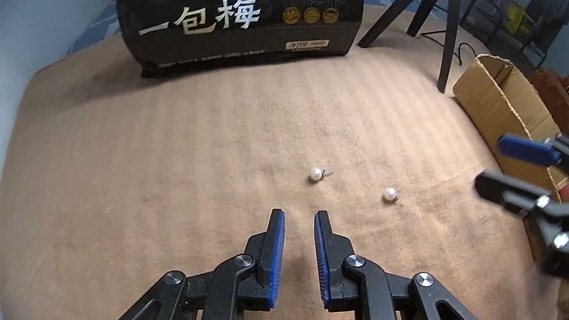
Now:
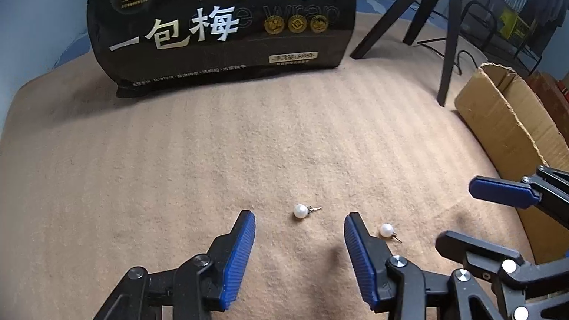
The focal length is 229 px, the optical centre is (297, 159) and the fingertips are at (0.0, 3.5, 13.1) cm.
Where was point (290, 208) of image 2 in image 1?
[306, 171]
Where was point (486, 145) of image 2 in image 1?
[481, 129]
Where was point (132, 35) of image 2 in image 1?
[162, 20]
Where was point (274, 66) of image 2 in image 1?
[290, 52]
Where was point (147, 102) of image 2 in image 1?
[172, 82]
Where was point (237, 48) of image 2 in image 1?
[257, 35]
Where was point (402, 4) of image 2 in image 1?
out of view
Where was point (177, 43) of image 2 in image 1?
[203, 29]
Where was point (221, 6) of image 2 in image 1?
out of view
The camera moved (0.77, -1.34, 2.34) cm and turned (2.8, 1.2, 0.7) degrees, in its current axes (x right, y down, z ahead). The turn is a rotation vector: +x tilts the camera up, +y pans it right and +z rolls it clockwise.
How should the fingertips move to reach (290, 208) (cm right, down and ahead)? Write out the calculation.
Same point in image 1: (306, 171)
Lens distortion: small
Without the rotation = (306, 171) rotated by (-2.8, -1.2, -0.7) degrees = (301, 182)
Disparity in y = 182 − 208 = -26 px
Pixels from centre = 182 − 159 = 23 px
Depth = (focal length × move down − pixels from centre × move ahead) ÷ disparity = (229 × (-1.34) − 23 × 2.34) ÷ (-26) = (-306.86 − 53.82) ÷ (-26) = -360.68 ÷ (-26) = 13.9 cm
Right of the camera = (x − centre x) × depth ÷ focal length = (290 − 297) × 13.9 ÷ 229 = -0.4 cm
Down from the camera = (y − centre y) × depth ÷ focal length = (208 − 159) × 13.9 ÷ 229 = 3.0 cm
Offset = (right, down, depth) − fingertips = (-0.4, 3.0, 13.9) − (0.0, 3.5, 13.1) = (-0.4, -0.5, 0.8) cm
Would the fingertips close on that exact spot? maybe
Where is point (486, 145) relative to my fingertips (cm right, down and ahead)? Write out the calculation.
Same point in image 1: (481, 129)
Lens distortion: too large to triangulate
Estimated depth ≈ 18.5 cm
Right of the camera ≈ 20.4 cm
Down from the camera ≈ -1.4 cm
Offset = (right, down, depth) − fingertips = (20.4, -1.4, 18.5) − (0.0, 3.5, 13.1) = (20.4, -4.9, 5.4) cm
Would the fingertips close on that exact spot? no
